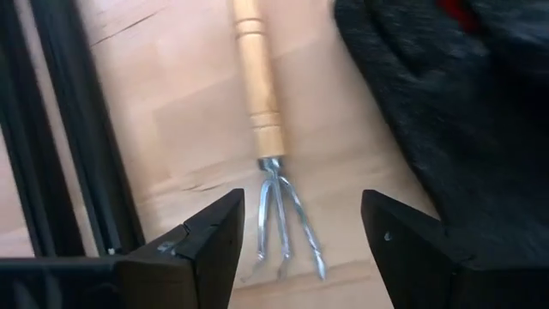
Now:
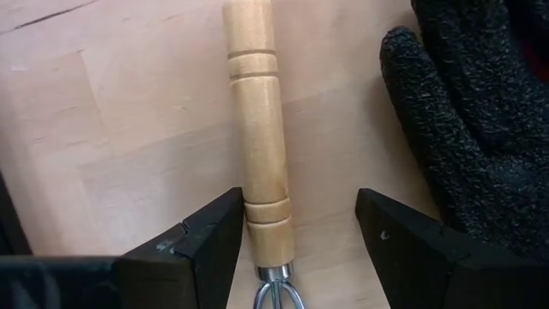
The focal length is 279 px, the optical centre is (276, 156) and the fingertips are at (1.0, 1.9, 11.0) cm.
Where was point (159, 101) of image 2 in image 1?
[199, 64]
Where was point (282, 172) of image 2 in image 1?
[270, 95]
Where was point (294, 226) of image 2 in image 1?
[287, 138]
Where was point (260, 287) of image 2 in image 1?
[262, 180]
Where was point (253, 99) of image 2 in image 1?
[247, 49]
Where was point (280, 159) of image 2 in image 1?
[268, 86]
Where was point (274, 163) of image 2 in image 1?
[264, 89]
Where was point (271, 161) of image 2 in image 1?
[262, 88]
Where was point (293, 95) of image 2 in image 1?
[281, 50]
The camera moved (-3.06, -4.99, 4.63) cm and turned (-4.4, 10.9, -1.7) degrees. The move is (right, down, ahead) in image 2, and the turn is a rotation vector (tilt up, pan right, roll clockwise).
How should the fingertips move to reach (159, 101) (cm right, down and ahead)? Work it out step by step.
Same point in image 1: (199, 64)
Lens distortion: small
Without the rotation = (199, 64) rotated by (4.4, -10.9, 1.7) degrees = (138, 28)
Shift in y = 28 - 101 = -73 px
Pixels from centre = 28 - 156 = -128 px
Depth = (focal length * move down - pixels from centre * move ahead) / shift = (279 * (-4.99) - (-128) * 4.63) / (-73) = (-1392.21 - (-592.64)) / (-73) = -799.57 / (-73) = 11.0 cm
Right of the camera = (x - centre x) * depth / focal length = (159 - 276) * 11.0 / 279 = -4.6 cm
Down from the camera = (y - centre y) * depth / focal length = (101 - 156) * 11.0 / 279 = -2.2 cm
Offset = (right, down, depth) - fingertips = (-4.6, -2.2, 11.0) - (1.0, 1.9, 11.0) = (-5.6, -4.1, 0.0) cm
Would the fingertips close on that exact spot? no
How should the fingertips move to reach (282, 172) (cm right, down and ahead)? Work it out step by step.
Same point in image 1: (270, 95)
Lens distortion: small
Without the rotation = (270, 95) rotated by (4.4, -10.9, 1.7) degrees = (218, 69)
Shift in y = 69 - 172 = -103 px
Pixels from centre = 69 - 156 = -87 px
Depth = (focal length * move down - pixels from centre * move ahead) / shift = (279 * (-4.99) - (-87) * 4.63) / (-103) = (-1392.21 - (-402.81)) / (-103) = -989.4 / (-103) = 9.6 cm
Right of the camera = (x - centre x) * depth / focal length = (282 - 276) * 9.6 / 279 = 0.2 cm
Down from the camera = (y - centre y) * depth / focal length = (172 - 156) * 9.6 / 279 = 0.6 cm
Offset = (right, down, depth) - fingertips = (0.2, 0.6, 9.6) - (1.0, 1.9, 11.0) = (-0.8, -1.3, -1.4) cm
Would the fingertips close on that exact spot? maybe
